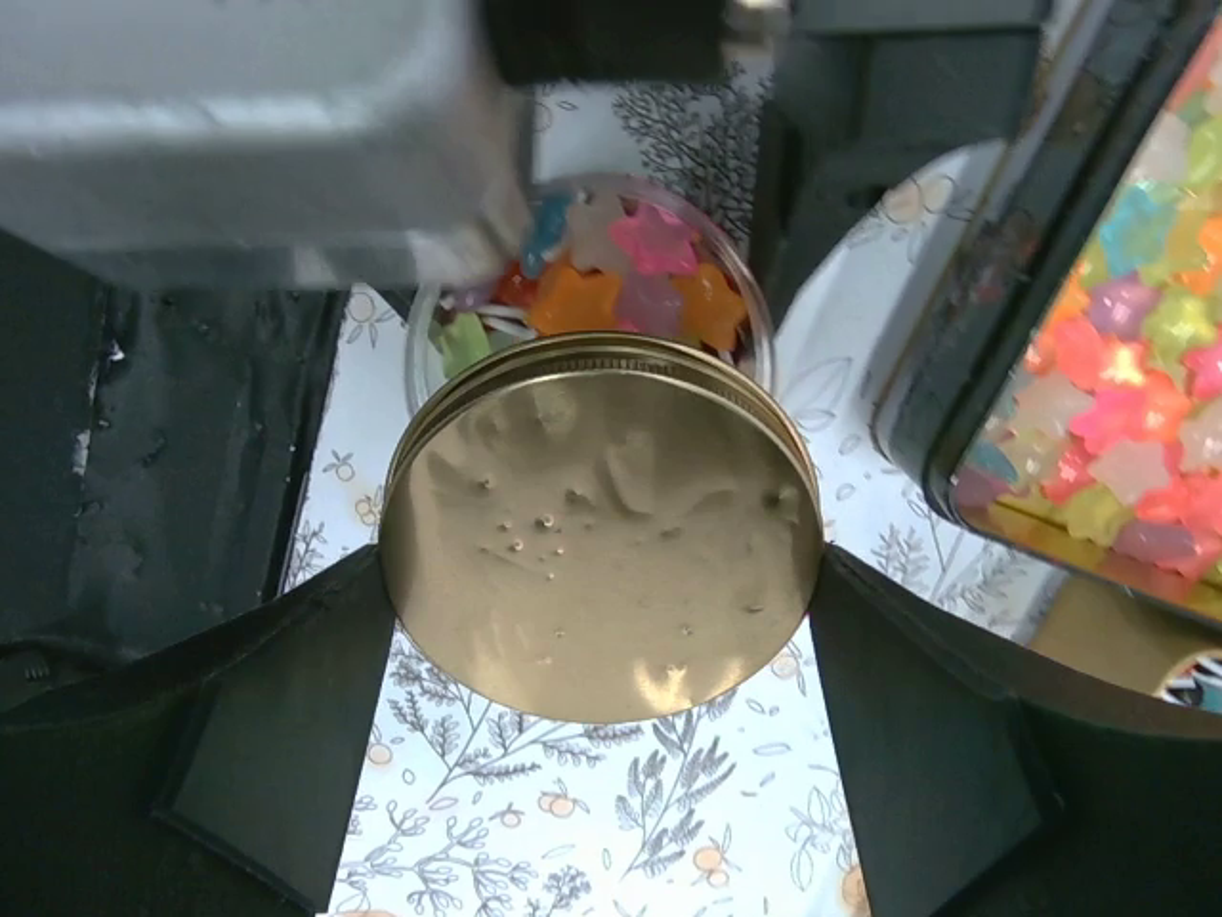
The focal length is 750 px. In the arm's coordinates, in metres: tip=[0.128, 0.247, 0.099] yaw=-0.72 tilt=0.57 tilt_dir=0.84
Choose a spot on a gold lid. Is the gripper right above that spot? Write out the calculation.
Gold lid: pixel (604, 533)
Where the gripper would land: (604, 563)
Gap right in the image: about 0.000 m
Gap up in the image: about 0.012 m
Image right, in the arm's axes = (cos(yaw), sin(yaw)) = (cos(-0.72), sin(-0.72)) = (0.752, -0.659)
Image up, in the arm's axes = (-sin(yaw), cos(yaw)) = (0.659, 0.752)
Move = gap right * image right + gap up * image up = 0.000 * (0.752, -0.659) + 0.012 * (0.659, 0.752) = (0.008, 0.009) m
New position = tip + move = (0.128, 0.247) + (0.008, 0.009) = (0.136, 0.256) m
Distance to move = sqrt(0.008^2 + 0.009^2) = 0.012 m
Lined up (within 0.02 m)? 0.012 < 0.02, so yes
